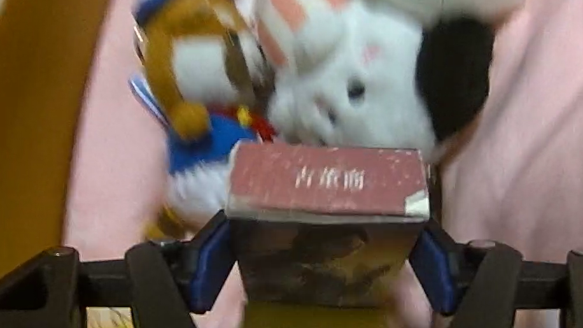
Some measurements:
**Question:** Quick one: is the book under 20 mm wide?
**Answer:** No.

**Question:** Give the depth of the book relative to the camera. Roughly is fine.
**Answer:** About 108 mm.

